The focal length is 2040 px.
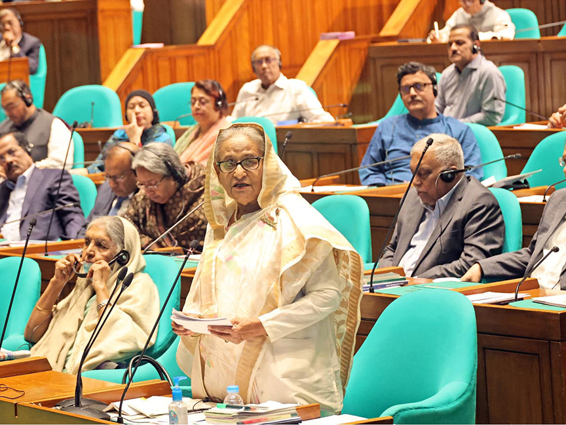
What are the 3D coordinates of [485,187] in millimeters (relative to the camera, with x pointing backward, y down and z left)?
(-7843, -97, -777)

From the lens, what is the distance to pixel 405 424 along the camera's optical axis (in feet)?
16.2

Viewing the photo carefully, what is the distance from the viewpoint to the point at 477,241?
24.8 feet

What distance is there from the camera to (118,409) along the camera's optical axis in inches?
190

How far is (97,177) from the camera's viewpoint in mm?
12590

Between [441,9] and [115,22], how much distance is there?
2.75 m

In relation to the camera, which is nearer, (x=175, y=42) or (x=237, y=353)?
(x=237, y=353)

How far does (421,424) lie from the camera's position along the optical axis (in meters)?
4.93

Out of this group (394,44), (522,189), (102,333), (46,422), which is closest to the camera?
(46,422)

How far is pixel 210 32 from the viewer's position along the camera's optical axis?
659 inches

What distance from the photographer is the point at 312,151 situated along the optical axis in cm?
1303

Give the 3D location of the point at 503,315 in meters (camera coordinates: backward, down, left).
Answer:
(-5.95, 0.30, -0.64)

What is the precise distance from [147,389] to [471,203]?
2.65m

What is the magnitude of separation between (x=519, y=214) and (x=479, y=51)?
5.26m

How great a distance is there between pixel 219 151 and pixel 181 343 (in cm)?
59

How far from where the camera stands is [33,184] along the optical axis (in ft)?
34.5

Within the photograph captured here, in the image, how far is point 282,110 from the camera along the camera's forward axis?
46.2 feet

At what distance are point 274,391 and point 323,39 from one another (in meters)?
11.4

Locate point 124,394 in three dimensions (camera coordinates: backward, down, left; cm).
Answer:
(-488, 43, 38)

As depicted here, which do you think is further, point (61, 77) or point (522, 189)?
point (61, 77)

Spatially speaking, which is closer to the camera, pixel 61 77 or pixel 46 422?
pixel 46 422

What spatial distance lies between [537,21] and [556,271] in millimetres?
9421

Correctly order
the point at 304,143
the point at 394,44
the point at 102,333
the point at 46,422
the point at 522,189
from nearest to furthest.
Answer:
the point at 46,422 → the point at 102,333 → the point at 522,189 → the point at 304,143 → the point at 394,44
